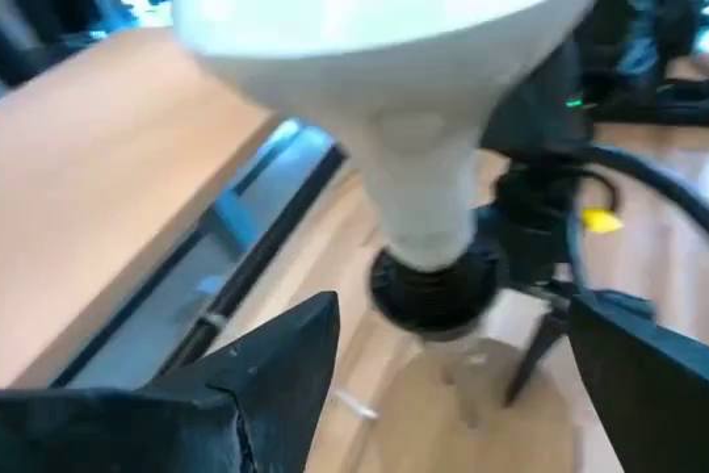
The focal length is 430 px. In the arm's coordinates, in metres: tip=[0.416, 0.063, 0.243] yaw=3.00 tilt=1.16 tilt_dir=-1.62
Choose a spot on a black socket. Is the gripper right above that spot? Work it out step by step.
Black socket: at (436, 285)
Where the gripper would land: below the picture
Gap right in the picture ≈ -0.010 m
Gap up in the picture ≈ 0.061 m
Picture right, in the arm's axes = (cos(yaw), sin(yaw)) = (cos(3.00), sin(3.00)) = (-0.990, 0.141)
Picture up, in the arm's axes = (-sin(yaw), cos(yaw)) = (-0.141, -0.990)
Move = gap right * picture right + gap up * picture up = -0.010 * (-0.990, 0.141) + 0.061 * (-0.141, -0.990) = (0.001, -0.062) m
Goal = tip + move = (0.416, 0.063) + (0.001, -0.062) = (0.417, 0.001) m
Length of the move = sqrt(0.001^2 + (-0.062)^2) = 0.062 m
Lined up (within 0.02 m)? 0.062 >= 0.02, so no
